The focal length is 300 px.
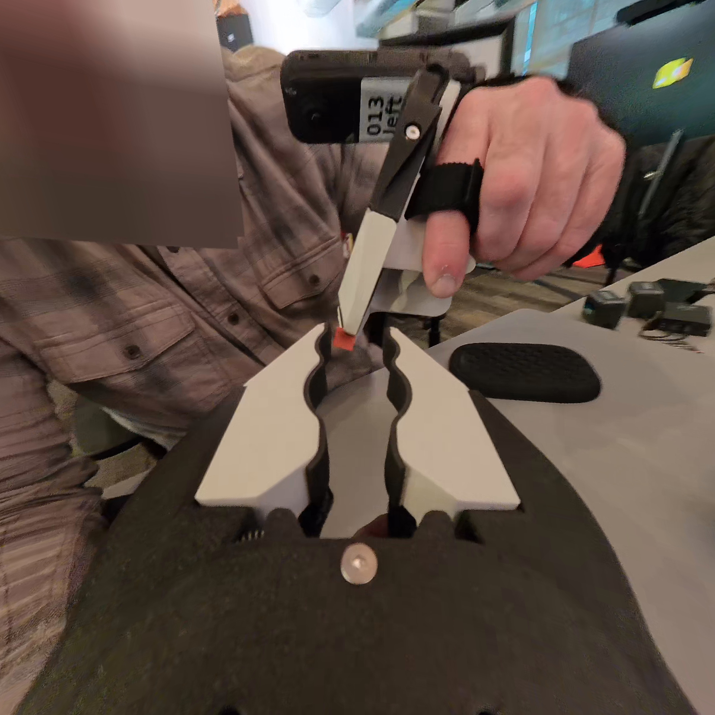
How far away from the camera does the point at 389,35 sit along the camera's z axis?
4264 millimetres

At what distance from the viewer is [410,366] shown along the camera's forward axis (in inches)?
4.11

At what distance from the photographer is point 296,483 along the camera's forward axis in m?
0.07

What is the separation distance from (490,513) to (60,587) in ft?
0.83

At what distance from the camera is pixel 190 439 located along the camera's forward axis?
0.08 meters

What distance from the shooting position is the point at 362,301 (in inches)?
5.54

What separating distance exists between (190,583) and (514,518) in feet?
0.19

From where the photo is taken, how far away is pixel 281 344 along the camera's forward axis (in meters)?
0.37

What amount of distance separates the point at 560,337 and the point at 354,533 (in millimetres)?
465

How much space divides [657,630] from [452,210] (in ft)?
0.94

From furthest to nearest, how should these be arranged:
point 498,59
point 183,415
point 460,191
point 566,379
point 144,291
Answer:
point 498,59
point 566,379
point 183,415
point 144,291
point 460,191

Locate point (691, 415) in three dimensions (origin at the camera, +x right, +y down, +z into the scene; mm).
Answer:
(373, 64, 335)

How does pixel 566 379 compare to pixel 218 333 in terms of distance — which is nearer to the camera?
pixel 218 333

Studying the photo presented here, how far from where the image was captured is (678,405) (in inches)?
13.76

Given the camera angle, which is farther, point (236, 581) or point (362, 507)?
point (362, 507)

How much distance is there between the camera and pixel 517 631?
0.140 ft

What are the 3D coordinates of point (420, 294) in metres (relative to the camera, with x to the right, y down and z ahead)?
(0.037, -0.037, 0.176)
